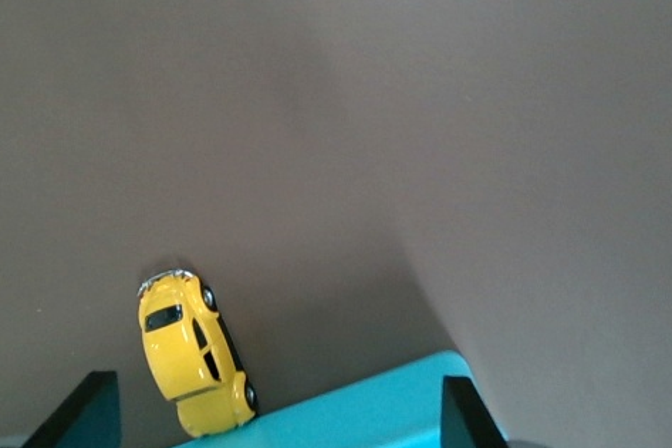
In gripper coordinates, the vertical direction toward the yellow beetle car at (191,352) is down.
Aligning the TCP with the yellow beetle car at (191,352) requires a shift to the left.
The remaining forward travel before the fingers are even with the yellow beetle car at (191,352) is 6.1 in.
